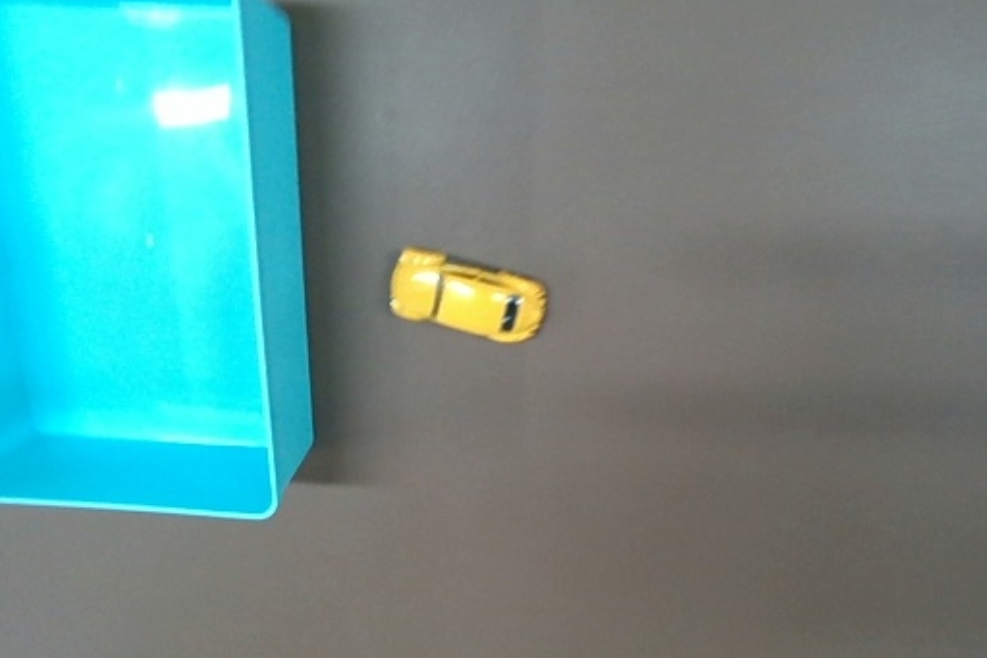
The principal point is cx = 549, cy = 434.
> Using the camera axes x right, y down, z forward, what are the x, y, z coordinates of the yellow beetle car in millimeters?
[-52, -90, 500]
